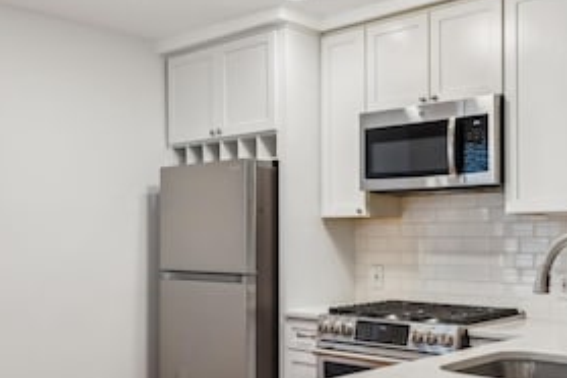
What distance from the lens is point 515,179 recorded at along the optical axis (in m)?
3.33

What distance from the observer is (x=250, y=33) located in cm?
415

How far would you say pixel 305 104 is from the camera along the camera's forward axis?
4.09 meters

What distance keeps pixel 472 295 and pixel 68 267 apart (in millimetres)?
2176

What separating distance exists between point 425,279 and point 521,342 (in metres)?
1.33

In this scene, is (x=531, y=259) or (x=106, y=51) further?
(x=106, y=51)

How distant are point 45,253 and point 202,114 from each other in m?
1.20

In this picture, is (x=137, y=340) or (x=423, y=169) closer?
(x=423, y=169)

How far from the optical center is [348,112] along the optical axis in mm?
4021

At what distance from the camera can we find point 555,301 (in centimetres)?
343

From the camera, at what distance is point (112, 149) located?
171 inches

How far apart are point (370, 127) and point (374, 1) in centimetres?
63

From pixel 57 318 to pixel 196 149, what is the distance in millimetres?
1317

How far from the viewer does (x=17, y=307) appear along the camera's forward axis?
151 inches

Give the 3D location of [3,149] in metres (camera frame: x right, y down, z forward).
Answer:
(-1.45, -0.20, 3.85)

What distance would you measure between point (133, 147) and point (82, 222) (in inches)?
22.5

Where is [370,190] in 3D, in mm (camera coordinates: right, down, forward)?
(444, 10, 3802)

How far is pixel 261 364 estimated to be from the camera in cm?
381

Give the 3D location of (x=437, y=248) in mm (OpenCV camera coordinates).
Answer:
(815, 321, 3920)

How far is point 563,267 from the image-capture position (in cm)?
343
